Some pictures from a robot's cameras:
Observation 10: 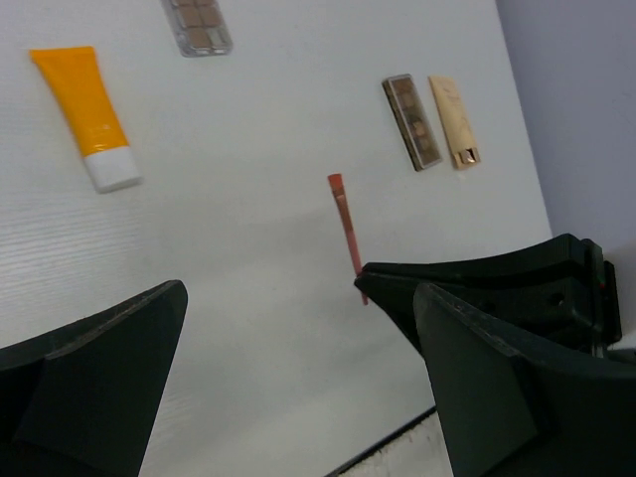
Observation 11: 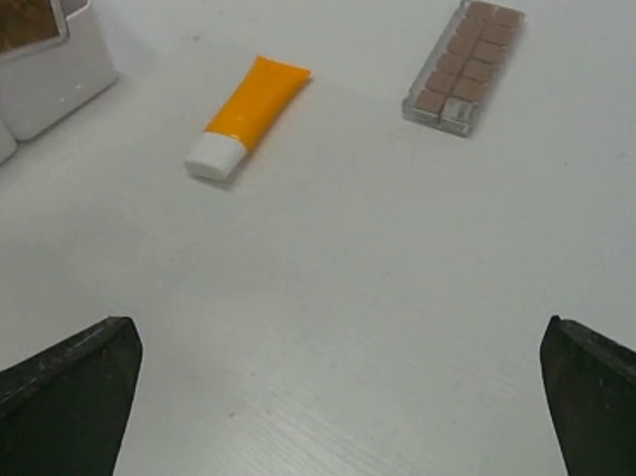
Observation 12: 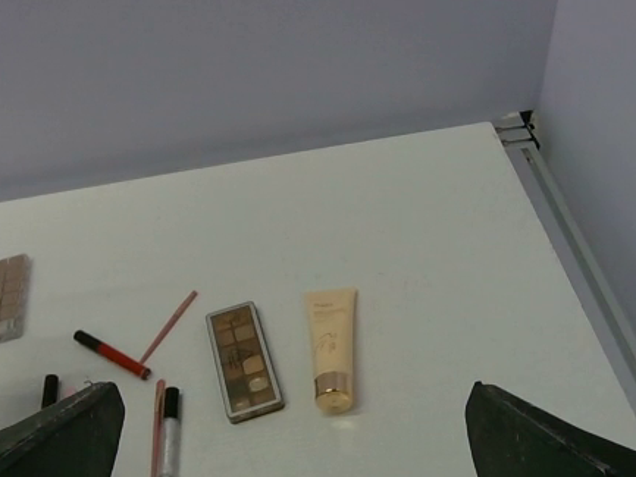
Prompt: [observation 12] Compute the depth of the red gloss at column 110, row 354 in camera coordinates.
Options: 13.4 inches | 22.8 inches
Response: 22.8 inches

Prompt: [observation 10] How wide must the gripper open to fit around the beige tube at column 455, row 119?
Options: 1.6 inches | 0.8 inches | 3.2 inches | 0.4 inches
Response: 1.6 inches

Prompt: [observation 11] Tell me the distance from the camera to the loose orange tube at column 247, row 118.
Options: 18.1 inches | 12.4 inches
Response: 18.1 inches

